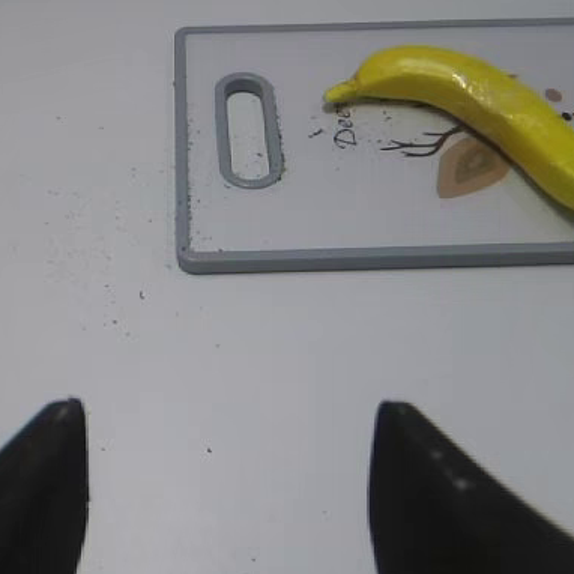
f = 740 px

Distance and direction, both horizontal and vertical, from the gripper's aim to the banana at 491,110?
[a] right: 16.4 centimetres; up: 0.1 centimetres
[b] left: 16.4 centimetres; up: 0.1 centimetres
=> a
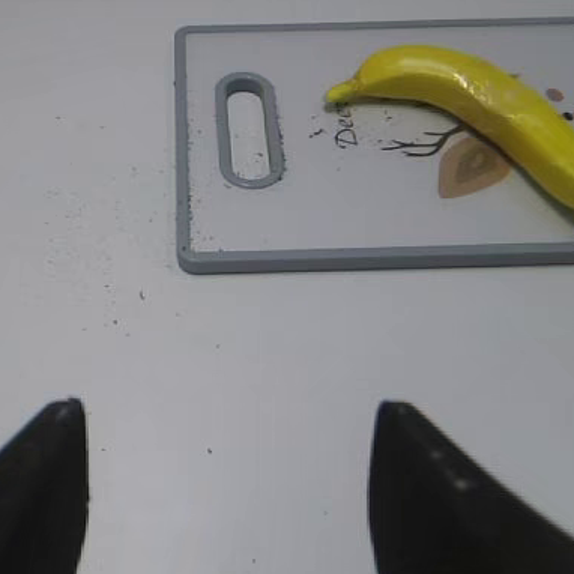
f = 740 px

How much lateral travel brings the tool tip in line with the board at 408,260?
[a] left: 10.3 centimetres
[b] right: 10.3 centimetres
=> b
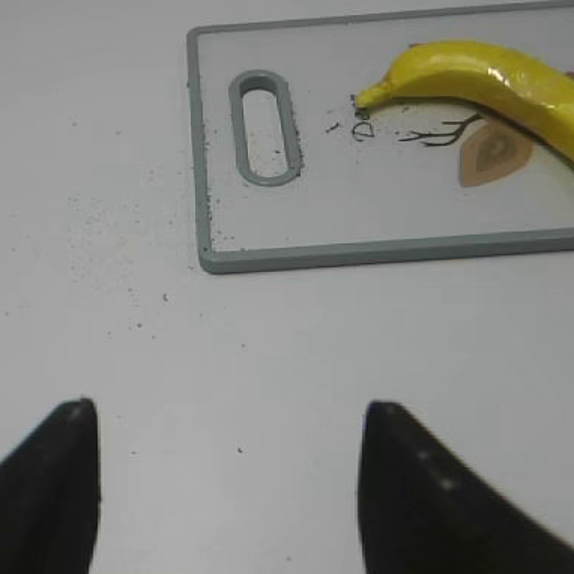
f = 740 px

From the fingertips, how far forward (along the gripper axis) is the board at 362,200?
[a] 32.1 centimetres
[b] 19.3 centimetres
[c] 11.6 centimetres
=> a
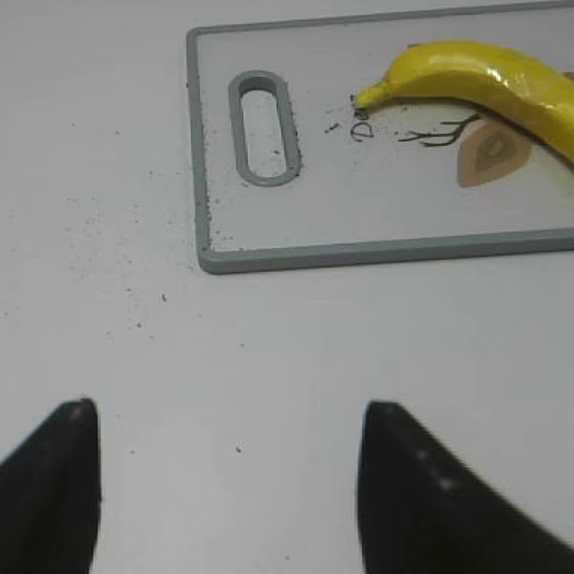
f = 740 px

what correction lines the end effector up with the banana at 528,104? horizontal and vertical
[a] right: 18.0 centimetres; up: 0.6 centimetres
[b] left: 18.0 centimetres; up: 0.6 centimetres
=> a
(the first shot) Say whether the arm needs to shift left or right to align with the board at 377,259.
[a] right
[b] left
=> a
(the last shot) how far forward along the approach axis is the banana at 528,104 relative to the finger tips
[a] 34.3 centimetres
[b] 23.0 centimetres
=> a
